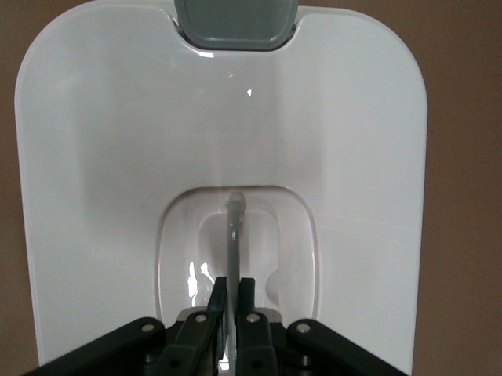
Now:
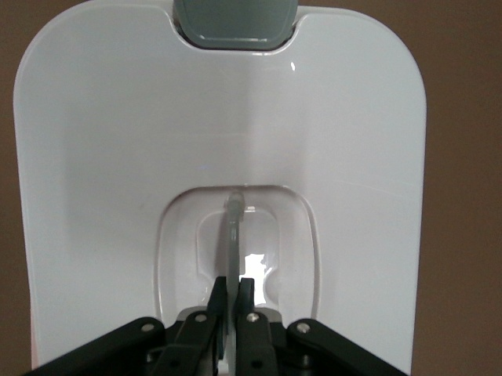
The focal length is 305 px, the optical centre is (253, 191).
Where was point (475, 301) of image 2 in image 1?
[455, 305]
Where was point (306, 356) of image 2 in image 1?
on the gripper
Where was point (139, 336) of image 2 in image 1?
on the gripper
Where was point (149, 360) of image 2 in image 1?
on the gripper
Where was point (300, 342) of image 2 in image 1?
on the gripper
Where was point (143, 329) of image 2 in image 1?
on the gripper
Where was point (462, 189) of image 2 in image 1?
[437, 208]
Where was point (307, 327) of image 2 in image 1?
on the gripper
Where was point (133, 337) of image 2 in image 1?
on the gripper
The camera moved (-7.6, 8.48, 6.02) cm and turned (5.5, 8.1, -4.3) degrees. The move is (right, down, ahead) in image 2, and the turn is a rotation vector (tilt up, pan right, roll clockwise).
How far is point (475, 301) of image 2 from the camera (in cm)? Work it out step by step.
Same point in image 1: (455, 305)
Lens distortion: small
With the camera's turn undone = (455, 305) rotated by (-5.5, -8.1, 4.3) degrees = (395, 342)
Disparity in x = 395 - 475 = -80 px
Pixels from centre = 395 - 253 = 142 px
Depth = (focal length * move right - pixels from centre * move ahead) / disparity = (305 * (-7.6) - 142 * 6.02) / (-80) = (-2318 - 854.84) / (-80) = -3172.84 / (-80) = 39.7 cm
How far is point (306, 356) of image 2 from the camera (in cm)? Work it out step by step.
Same point in image 1: it moves with the camera, so can't triangulate
Depth by eye ~ 10.5 cm
